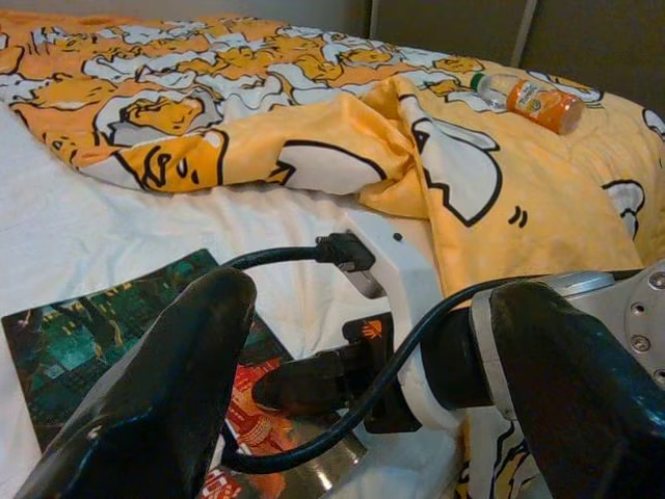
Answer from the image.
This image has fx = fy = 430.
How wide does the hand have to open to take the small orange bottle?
0.050 m.
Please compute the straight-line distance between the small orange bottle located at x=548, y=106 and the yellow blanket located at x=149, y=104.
0.567 m.
